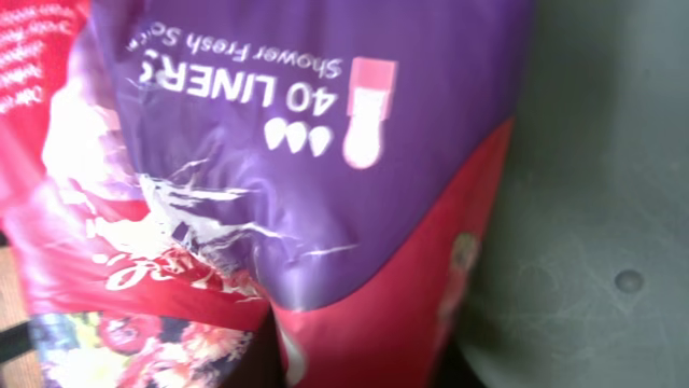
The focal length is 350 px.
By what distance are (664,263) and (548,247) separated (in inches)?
1.19

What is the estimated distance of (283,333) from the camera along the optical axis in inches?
2.76

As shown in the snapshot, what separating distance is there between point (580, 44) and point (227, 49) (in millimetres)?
95

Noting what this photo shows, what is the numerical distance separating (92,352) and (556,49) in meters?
0.150

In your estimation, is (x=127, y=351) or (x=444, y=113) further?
(x=127, y=351)

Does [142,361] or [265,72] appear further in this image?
[142,361]

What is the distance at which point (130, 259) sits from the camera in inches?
3.20

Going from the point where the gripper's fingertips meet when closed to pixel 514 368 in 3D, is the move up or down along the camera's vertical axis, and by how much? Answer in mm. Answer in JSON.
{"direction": "down", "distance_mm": 25}

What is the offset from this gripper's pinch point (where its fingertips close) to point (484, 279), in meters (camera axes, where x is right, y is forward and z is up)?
(0.047, 0.020, 0.006)

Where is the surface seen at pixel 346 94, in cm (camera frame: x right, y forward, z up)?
(0.0, 6.4, 1.8)

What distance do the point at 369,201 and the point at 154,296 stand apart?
0.058 meters

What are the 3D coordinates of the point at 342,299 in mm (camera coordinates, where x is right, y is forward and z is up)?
(-1, 66, -19)

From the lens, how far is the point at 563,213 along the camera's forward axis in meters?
0.106

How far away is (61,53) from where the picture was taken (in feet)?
0.249

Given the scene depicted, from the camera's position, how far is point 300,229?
0.216 feet

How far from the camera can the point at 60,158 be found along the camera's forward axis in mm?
79

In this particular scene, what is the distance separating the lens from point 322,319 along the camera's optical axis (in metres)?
0.066

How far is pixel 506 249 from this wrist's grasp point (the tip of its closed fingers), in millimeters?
57

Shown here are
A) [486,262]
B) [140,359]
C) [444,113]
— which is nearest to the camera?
[444,113]

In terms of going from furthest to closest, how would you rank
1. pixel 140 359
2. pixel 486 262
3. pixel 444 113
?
pixel 486 262, pixel 140 359, pixel 444 113

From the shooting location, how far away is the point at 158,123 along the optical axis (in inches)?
2.79

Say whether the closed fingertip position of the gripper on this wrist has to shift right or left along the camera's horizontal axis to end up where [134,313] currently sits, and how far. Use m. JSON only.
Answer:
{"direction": "left", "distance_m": 0.051}

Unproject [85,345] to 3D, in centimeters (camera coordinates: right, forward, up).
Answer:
(-6.7, 8.8, -3.8)

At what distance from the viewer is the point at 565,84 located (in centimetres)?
10.0

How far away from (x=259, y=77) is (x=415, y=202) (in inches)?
1.47

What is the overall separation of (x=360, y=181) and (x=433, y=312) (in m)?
0.030

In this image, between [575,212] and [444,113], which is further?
[575,212]
